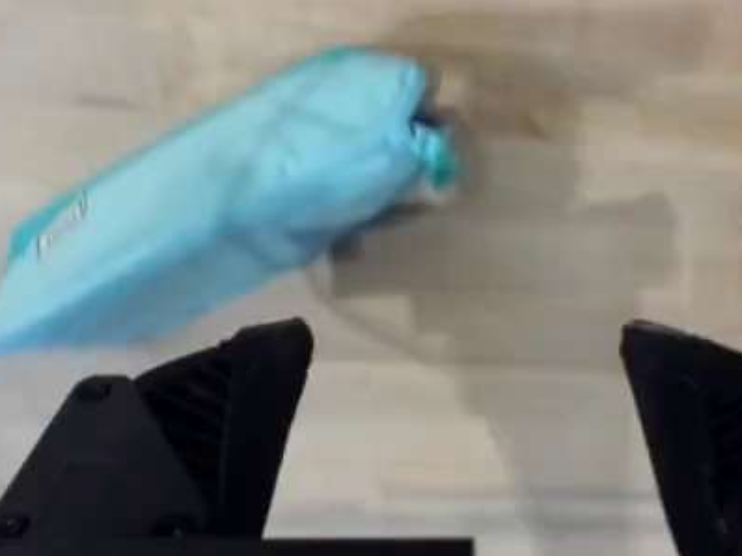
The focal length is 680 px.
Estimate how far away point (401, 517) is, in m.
0.427
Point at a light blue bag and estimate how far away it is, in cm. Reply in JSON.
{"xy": [213, 211], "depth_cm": 28.5}
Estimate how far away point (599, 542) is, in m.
0.444
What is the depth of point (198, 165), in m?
0.301
